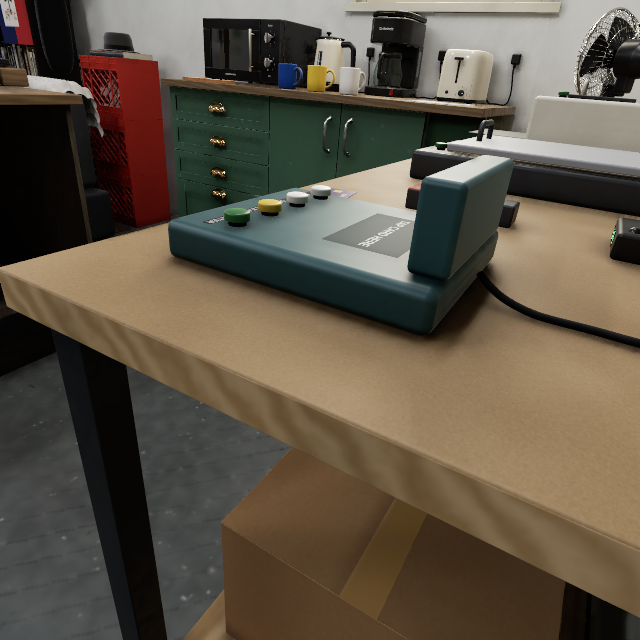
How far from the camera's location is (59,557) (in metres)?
0.987

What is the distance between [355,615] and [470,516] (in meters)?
0.363

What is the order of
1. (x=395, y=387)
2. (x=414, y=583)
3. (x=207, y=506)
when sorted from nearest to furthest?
(x=395, y=387), (x=414, y=583), (x=207, y=506)

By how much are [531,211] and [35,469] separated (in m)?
1.293

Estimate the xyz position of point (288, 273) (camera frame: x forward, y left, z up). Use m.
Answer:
(0.340, 0.023, 0.034)

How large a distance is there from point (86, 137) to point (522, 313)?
2.877 metres

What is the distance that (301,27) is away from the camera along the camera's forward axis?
2.144 meters

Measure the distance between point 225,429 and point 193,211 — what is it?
1.458 meters

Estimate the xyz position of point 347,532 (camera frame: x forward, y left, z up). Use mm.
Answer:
(565, -34, -262)

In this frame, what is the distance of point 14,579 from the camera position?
93.9cm

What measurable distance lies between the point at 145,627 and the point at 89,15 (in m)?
3.713

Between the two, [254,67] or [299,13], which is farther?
[299,13]

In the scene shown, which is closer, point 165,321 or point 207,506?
point 165,321

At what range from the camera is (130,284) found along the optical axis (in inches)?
13.78

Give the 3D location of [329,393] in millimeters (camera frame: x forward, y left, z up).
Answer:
(246, -5, -39)

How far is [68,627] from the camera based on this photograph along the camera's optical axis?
0.867 meters

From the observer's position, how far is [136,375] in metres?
1.584

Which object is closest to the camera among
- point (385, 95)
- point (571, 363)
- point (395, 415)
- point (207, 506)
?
point (395, 415)

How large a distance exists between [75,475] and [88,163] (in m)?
2.083

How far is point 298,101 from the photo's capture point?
1898mm

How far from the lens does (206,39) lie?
2236 mm

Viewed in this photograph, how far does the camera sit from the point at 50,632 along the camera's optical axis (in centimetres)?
85.7

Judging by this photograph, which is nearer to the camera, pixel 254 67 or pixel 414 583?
pixel 414 583
